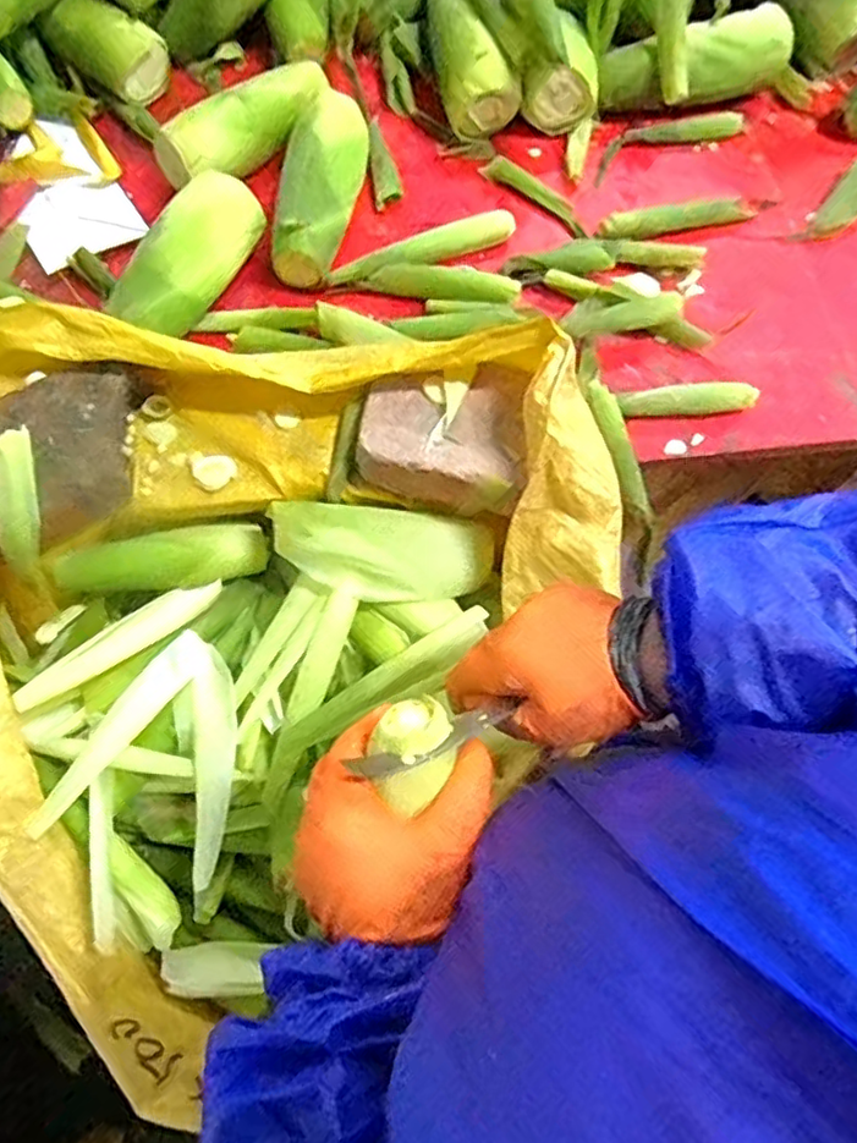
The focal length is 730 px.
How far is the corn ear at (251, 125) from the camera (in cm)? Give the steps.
Edges: (159, 167), (327, 83)
Real span ≈ 17.9 cm
Span in the image = √((327 - 159)² + (167 - 83)²) = 188 px
Depth = focal length · real span / span in the image = 730 · 17.9 / 188 = 69.5 cm
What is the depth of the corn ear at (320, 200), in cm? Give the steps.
Edges: (343, 93), (294, 288)
Real span ≈ 18.6 cm
Span in the image = √((343 - 294)² + (288 - 93)²) = 201 px
Depth = focal length · real span / span in the image = 730 · 18.6 / 201 = 67.6 cm
